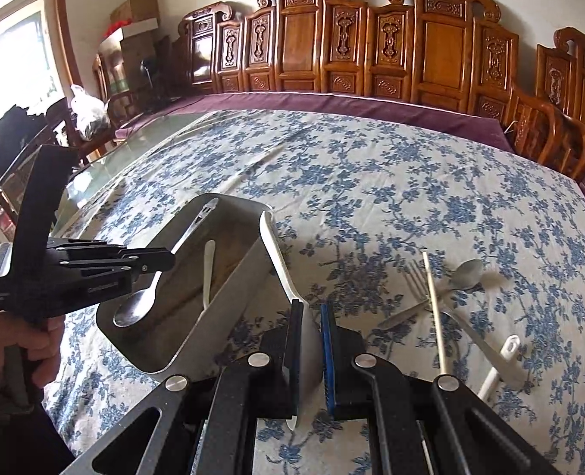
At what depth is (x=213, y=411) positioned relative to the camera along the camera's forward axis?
53 mm

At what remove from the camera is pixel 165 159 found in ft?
1.824

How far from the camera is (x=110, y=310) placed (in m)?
0.225

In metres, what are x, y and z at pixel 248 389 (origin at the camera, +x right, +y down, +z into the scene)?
(-0.012, 0.041, 0.063)

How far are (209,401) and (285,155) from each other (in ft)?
1.490

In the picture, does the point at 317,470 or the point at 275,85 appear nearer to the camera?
the point at 317,470

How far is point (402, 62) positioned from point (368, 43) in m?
0.183

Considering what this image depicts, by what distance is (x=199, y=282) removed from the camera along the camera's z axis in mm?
289

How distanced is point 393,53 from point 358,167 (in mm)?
927

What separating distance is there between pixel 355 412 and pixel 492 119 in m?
1.249

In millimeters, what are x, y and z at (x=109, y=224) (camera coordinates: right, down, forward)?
(-340, -25, 407)

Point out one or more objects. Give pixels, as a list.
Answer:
- white plastic spoon [279,261]

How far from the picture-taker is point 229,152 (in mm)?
519

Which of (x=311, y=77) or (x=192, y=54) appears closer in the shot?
(x=311, y=77)

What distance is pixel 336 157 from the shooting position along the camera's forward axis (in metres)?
0.450

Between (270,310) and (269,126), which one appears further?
(269,126)

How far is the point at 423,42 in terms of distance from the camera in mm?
821

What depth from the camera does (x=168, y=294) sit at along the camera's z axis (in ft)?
0.926
